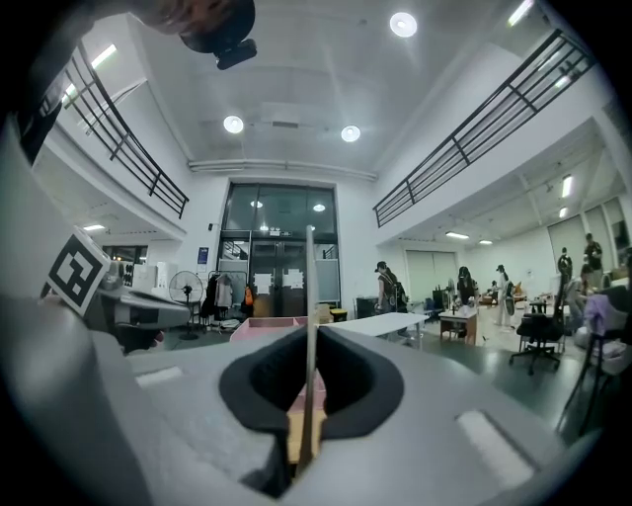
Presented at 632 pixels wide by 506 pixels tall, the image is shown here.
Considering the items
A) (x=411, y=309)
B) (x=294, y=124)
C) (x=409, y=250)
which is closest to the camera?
(x=294, y=124)

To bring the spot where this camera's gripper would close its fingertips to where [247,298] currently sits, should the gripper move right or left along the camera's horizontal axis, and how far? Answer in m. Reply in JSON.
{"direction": "left", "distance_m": 1.675}

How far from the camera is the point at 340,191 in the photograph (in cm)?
447.0

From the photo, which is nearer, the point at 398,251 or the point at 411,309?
the point at 411,309

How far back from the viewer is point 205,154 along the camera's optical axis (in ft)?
10.863

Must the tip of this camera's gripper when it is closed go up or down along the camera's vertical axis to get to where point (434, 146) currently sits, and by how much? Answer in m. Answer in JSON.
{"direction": "up", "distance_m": 2.215}

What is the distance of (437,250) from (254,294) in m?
6.199

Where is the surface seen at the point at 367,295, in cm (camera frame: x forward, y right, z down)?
(385.1, 136.2, 121.1)

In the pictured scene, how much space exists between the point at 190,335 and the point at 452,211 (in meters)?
5.921

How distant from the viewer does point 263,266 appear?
3817mm

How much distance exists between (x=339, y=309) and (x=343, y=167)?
4293mm

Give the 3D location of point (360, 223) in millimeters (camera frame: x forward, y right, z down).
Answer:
(4327, 1293, -845)

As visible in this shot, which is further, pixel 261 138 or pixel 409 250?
pixel 409 250

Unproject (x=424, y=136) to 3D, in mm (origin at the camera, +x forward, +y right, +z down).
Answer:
(2404, 2395, -2599)

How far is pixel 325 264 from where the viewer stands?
13.686 feet

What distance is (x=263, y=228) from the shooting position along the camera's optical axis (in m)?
4.049

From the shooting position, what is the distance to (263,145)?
134.12 inches

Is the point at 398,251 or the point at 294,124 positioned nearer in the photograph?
the point at 294,124

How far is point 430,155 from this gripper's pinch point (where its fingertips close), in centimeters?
381.1

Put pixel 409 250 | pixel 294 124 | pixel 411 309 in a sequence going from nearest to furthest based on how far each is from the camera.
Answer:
pixel 294 124 < pixel 411 309 < pixel 409 250

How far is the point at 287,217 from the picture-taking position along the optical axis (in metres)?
4.269

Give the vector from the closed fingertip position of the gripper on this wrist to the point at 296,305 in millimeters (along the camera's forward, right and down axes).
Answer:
(3649, -557, 1376)

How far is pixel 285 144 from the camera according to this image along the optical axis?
3467 millimetres

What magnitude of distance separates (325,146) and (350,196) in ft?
5.460

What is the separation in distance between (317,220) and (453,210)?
342.9 cm

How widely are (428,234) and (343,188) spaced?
2.913 meters

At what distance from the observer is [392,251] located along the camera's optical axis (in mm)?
4332
